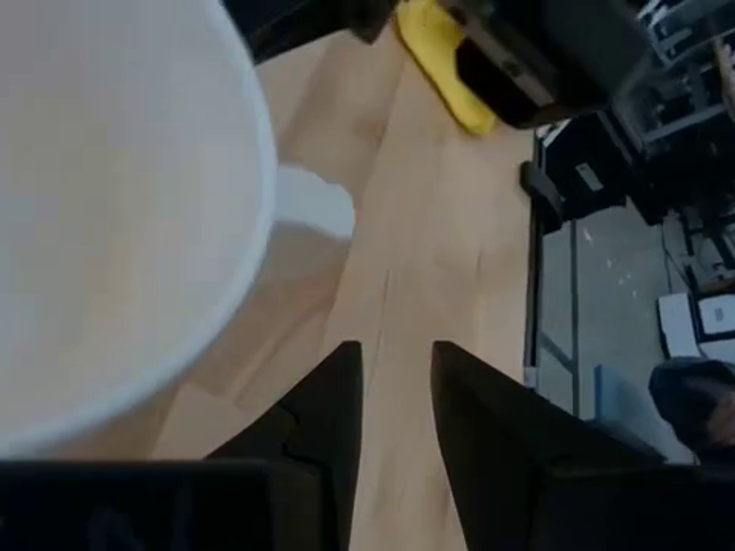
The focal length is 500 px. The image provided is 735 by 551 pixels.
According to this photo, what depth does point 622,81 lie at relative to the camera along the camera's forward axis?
10.5 centimetres

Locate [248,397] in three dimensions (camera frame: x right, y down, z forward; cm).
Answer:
(-4.2, 4.3, 17.2)

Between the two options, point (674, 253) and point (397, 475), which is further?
point (674, 253)

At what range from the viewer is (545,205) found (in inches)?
15.65

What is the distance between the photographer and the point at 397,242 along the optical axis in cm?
25.5

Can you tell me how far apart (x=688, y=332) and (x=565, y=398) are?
1.69 metres

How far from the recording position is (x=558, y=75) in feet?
0.37

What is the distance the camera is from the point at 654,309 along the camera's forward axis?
364.2cm

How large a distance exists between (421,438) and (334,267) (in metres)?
0.09

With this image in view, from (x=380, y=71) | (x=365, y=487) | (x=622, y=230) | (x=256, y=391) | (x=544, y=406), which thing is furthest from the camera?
(x=622, y=230)

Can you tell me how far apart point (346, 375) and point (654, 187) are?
25.58 inches

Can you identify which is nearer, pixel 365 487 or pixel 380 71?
pixel 365 487

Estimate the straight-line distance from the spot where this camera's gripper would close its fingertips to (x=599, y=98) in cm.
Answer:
7.3

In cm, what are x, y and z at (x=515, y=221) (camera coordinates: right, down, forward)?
(10.7, -3.9, 36.1)

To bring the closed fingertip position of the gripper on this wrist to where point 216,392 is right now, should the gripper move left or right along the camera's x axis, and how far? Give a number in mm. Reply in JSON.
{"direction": "left", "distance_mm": 58}

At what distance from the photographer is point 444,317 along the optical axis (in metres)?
0.27

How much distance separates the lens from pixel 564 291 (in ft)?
8.50

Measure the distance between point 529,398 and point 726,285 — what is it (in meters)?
4.27

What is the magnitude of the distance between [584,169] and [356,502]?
0.51 meters

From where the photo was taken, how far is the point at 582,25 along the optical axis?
0.10m

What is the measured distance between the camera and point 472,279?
0.30 metres

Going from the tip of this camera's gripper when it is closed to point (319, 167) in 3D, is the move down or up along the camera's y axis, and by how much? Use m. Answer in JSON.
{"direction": "up", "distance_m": 0.070}

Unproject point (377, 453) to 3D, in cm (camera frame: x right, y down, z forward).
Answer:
(0.4, 7.5, 20.8)

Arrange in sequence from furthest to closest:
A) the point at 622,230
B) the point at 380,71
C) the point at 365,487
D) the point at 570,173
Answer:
the point at 622,230 > the point at 570,173 > the point at 380,71 > the point at 365,487

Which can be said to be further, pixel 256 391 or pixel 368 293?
pixel 368 293

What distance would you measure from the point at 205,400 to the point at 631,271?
3856 mm

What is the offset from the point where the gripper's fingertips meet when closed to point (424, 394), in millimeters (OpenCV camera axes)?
(20, 37, 131)
